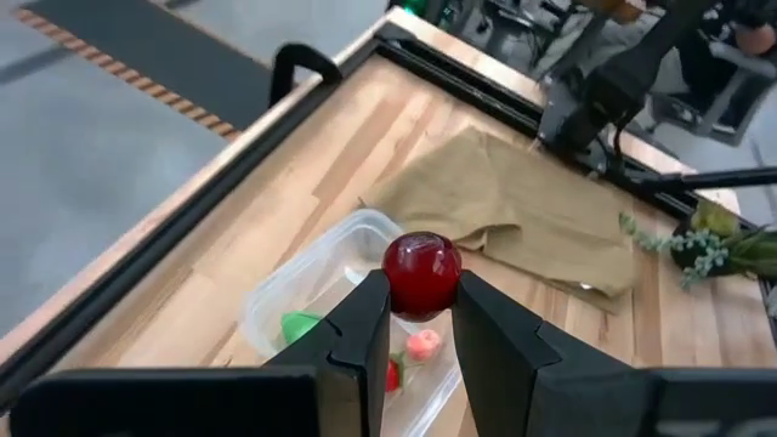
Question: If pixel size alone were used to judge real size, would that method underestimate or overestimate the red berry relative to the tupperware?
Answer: overestimate

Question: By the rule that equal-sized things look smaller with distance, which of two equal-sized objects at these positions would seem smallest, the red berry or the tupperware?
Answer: the tupperware

